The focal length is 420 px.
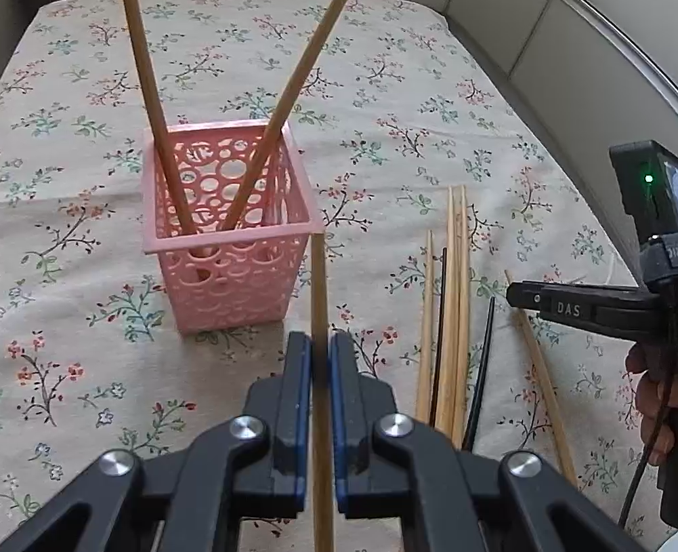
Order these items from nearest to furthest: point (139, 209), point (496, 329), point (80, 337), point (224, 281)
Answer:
point (224, 281)
point (80, 337)
point (139, 209)
point (496, 329)

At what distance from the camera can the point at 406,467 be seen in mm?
73

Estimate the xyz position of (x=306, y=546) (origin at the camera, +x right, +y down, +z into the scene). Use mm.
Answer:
(-16, 147, 192)

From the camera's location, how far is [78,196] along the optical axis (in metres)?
0.26

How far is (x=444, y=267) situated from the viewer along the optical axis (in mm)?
307

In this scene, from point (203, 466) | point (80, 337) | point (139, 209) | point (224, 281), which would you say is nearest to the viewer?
point (203, 466)

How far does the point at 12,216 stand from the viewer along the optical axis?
23.5 cm

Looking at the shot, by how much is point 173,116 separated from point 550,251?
0.35 m

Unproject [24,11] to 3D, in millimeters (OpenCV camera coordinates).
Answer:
(-666, -544, 555)

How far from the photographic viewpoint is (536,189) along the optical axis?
38.4 cm

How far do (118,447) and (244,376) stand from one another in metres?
0.09

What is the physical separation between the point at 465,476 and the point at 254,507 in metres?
0.04

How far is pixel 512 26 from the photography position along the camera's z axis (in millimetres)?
893

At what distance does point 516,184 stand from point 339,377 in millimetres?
347

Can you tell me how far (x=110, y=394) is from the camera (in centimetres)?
20.7

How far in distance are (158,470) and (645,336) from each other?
0.654ft

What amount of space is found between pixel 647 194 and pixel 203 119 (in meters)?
0.33

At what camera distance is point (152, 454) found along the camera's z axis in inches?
7.76

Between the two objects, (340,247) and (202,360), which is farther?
(340,247)

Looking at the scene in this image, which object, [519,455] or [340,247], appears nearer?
[519,455]

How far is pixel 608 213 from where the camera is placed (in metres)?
0.78

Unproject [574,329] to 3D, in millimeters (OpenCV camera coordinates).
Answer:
(196, 48, 306)
